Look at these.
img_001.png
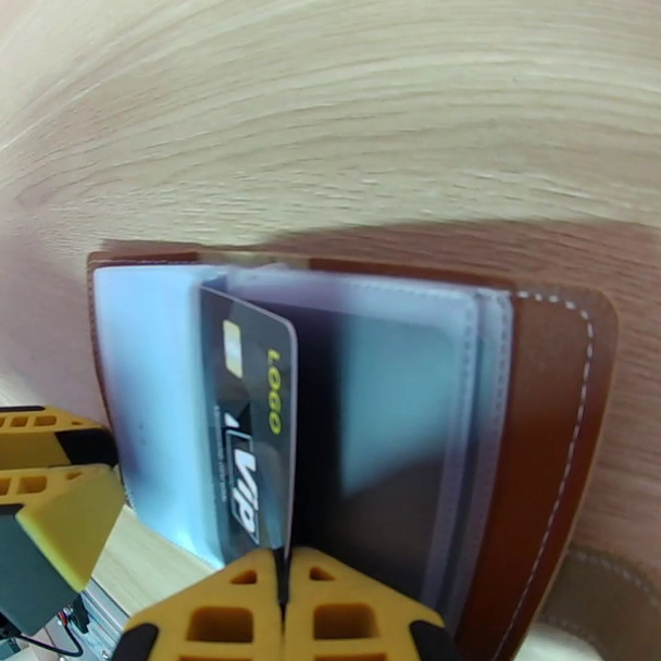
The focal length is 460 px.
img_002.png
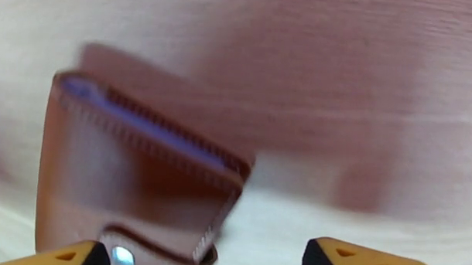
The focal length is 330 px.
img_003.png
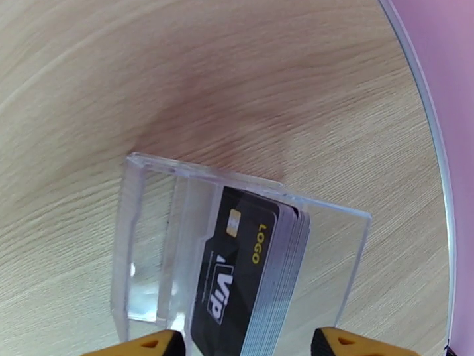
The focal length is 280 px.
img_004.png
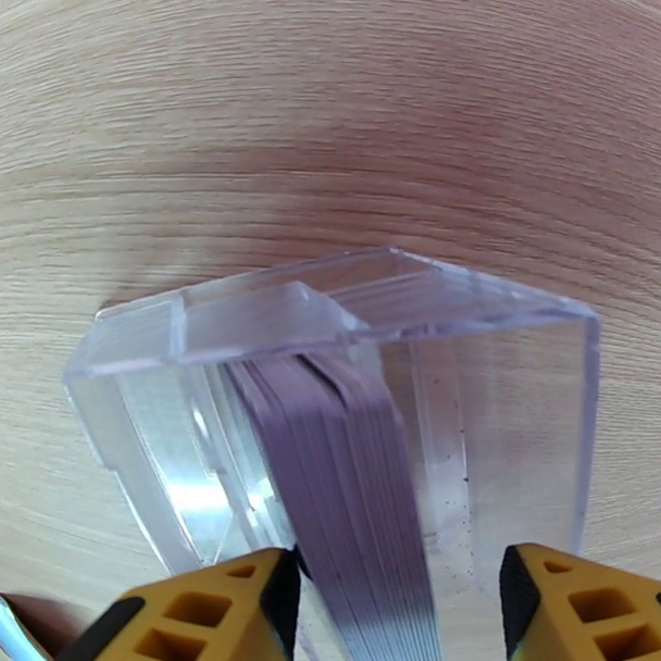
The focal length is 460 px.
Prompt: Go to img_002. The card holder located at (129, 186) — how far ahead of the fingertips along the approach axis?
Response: about 0.7 inches

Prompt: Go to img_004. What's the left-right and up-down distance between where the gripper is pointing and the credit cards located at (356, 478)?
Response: left by 0.3 inches, up by 1.2 inches

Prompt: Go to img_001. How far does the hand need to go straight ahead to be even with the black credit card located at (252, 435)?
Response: about 0.9 inches

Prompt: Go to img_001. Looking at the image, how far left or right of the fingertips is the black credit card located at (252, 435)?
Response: left by 0.3 inches

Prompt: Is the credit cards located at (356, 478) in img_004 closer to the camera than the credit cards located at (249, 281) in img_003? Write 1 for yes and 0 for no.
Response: 1

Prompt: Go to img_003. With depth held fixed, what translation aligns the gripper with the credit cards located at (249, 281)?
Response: left by 0.0 inches, up by 0.3 inches

